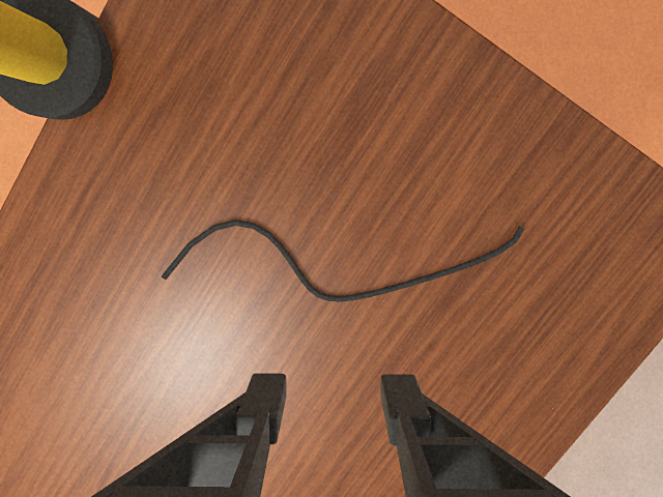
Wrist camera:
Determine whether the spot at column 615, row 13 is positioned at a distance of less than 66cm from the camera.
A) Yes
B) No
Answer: B)
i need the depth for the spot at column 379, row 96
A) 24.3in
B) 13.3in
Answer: B)
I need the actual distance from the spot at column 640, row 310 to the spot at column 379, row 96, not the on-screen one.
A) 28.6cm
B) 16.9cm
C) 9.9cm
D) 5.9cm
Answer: A)
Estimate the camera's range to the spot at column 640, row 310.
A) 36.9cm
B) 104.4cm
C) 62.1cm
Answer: A)
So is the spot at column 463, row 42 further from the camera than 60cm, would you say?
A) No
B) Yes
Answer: A)
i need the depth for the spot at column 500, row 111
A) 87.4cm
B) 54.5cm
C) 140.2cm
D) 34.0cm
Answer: D)
